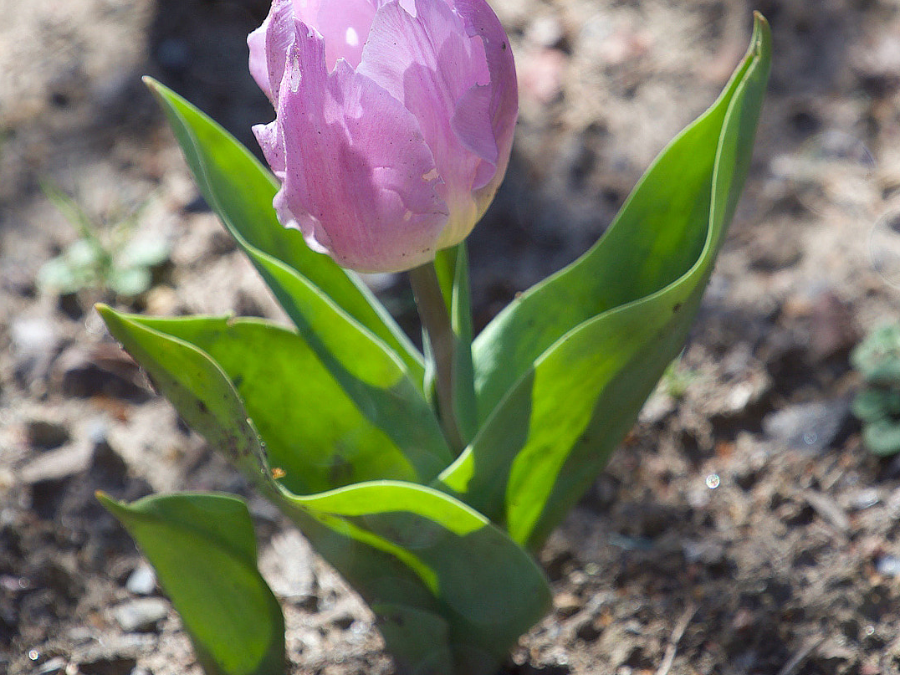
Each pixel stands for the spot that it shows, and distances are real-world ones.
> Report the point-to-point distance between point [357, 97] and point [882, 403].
21.0 cm
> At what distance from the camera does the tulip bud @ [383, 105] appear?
27.4 cm
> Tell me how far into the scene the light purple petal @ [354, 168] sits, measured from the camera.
27.8 cm
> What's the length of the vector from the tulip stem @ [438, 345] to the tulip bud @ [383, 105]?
6.5 cm
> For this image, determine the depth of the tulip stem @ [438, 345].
32.3 cm
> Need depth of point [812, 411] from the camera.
43.3 cm
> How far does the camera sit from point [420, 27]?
27.4 cm
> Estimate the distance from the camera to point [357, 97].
27.5 cm
